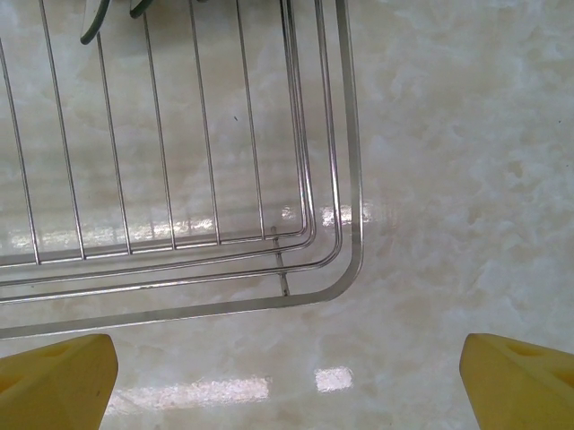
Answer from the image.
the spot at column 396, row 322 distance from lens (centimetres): 27.4
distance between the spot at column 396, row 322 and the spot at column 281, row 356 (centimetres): 9.3
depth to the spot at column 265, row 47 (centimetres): 25.0
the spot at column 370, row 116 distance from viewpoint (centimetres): 25.9
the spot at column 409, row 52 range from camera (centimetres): 25.7
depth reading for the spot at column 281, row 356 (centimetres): 27.1
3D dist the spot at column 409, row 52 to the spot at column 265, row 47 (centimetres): 10.5
